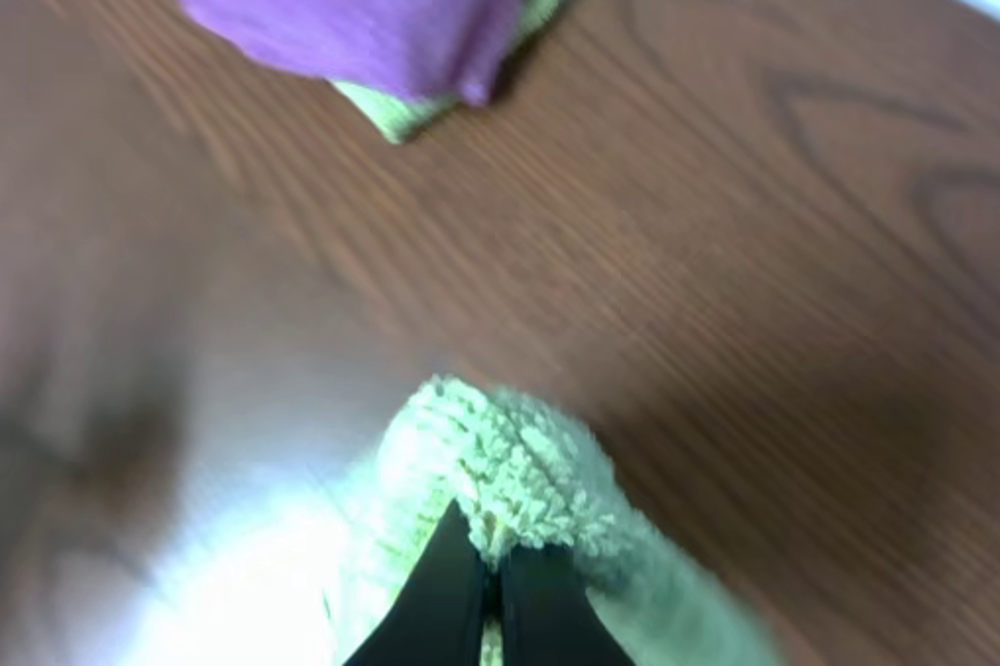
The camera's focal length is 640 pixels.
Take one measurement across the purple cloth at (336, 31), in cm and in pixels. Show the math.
Actual span ≈ 17.0 cm
Edge pixels: (211, 31), (513, 31)
Span in pixels = 513 - 211 = 302 px
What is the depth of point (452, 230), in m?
0.365
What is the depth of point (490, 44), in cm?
35.4
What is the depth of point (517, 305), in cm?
34.7
